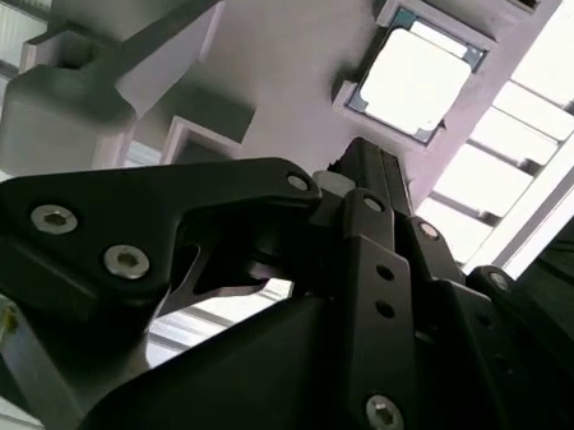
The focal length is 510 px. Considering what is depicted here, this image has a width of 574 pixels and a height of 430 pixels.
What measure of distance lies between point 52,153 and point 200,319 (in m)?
0.253

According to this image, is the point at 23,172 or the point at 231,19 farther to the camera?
the point at 231,19

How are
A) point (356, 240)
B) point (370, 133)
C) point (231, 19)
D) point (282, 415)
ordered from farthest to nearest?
point (370, 133), point (231, 19), point (356, 240), point (282, 415)

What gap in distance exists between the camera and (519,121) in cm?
26.2

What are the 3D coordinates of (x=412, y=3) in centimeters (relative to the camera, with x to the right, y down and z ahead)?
(5.6, -9.5, 21.9)

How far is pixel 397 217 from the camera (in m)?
0.132

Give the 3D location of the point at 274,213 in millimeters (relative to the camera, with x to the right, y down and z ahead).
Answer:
(-2, 0, 110)

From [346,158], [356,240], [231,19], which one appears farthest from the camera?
[231,19]

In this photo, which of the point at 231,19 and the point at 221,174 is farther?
the point at 231,19

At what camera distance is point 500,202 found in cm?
29.0

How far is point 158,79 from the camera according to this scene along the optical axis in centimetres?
18.9

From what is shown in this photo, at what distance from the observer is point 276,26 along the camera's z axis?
0.244 metres

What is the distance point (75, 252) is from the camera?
2.97 inches

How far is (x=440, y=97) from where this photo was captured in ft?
0.777

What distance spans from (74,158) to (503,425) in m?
0.115

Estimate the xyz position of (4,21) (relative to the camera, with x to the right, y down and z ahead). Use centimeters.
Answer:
(-14.3, -9.9, 26.6)

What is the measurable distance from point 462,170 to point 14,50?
0.821 ft

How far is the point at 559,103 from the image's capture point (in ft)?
0.836

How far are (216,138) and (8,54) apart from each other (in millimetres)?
130

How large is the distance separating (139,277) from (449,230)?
259mm

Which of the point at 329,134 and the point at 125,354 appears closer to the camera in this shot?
the point at 125,354

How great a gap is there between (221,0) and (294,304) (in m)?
0.194

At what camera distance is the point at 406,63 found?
0.757 feet
